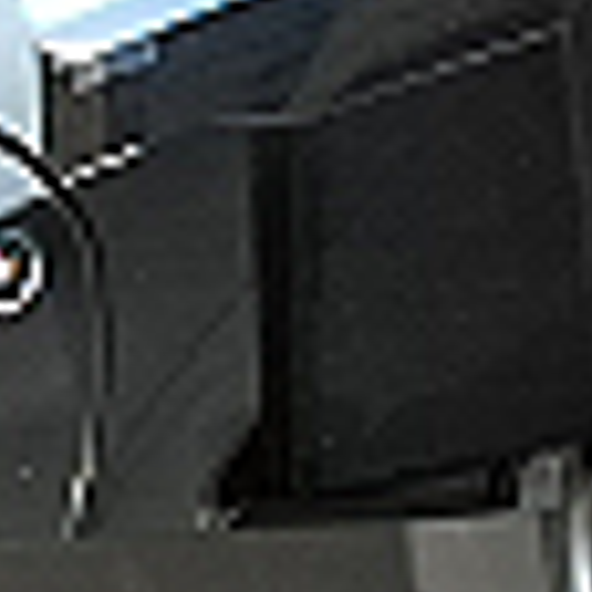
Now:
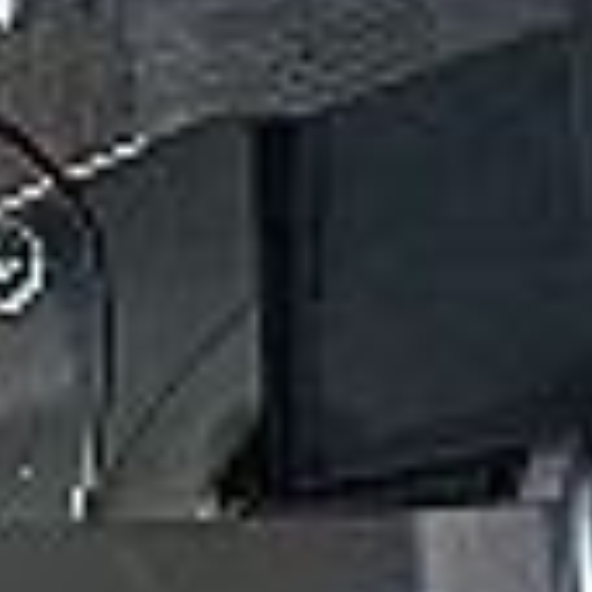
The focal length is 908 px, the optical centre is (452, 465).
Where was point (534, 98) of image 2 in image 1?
[532, 106]
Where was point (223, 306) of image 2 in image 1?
[221, 311]
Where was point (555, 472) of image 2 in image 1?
[551, 482]
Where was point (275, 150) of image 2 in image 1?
[273, 155]
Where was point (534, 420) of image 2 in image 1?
[530, 429]
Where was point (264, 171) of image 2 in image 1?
[263, 176]
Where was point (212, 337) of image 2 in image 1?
[211, 343]
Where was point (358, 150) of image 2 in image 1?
[356, 157]
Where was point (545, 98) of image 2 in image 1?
[543, 106]
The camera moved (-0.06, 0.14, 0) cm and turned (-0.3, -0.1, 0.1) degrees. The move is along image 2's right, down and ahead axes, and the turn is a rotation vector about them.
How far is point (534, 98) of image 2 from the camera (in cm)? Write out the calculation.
Same point in image 1: (532, 106)
Lens distortion: small
With the camera's turn undone = (532, 106) rotated by (0.3, 0.1, -0.1) degrees = (533, 100)
Parallax in y = 100 - 98 = 2 px, too small to triangulate
Depth ≈ 50.1 cm
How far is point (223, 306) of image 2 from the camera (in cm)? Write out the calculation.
Same point in image 1: (221, 311)
Lens distortion: small
With the camera's turn undone = (221, 311) rotated by (0.3, 0.1, -0.1) degrees = (222, 307)
Parallax in x = 222 - 223 = -1 px, too small to triangulate
Depth ≈ 51.0 cm
